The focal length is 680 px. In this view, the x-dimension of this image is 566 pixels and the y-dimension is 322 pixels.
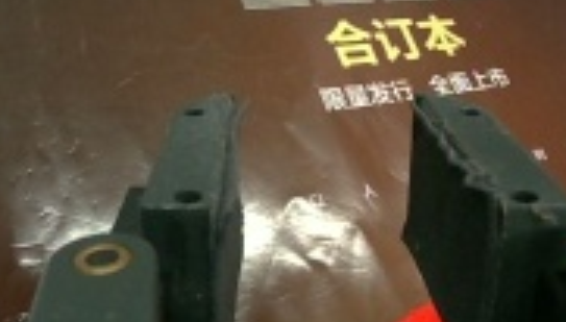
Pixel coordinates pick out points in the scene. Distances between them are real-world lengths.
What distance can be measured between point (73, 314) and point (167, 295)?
1.3 centimetres

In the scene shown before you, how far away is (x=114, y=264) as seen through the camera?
7.2 cm

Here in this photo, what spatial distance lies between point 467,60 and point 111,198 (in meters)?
0.103

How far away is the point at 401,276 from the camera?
146mm

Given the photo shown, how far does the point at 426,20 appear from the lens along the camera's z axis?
18.2cm

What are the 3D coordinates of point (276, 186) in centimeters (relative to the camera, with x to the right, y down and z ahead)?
(-0.1, 0.5, 14.5)

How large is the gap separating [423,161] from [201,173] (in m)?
0.034

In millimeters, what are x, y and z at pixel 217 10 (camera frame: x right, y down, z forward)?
(-16, -36, 158)

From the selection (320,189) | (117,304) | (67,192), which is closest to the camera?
(117,304)

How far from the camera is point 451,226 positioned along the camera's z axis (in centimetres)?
8.6

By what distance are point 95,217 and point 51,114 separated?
0.023 m

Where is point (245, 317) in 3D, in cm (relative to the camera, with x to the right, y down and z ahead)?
(-0.7, 2.9, 13.0)

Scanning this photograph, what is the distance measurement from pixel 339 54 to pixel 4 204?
0.085 m

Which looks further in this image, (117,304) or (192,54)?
(192,54)

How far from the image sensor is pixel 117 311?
2.48 inches

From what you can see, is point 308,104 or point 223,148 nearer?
point 223,148

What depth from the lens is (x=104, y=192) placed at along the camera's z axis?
0.424ft

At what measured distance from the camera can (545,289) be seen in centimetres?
7.5

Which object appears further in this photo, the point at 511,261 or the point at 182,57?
the point at 182,57

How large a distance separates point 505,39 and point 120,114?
112 mm

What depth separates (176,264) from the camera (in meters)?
0.074

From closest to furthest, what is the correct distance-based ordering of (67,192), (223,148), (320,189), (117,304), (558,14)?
1. (117,304)
2. (223,148)
3. (67,192)
4. (320,189)
5. (558,14)

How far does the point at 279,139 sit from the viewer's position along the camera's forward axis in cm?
14.9
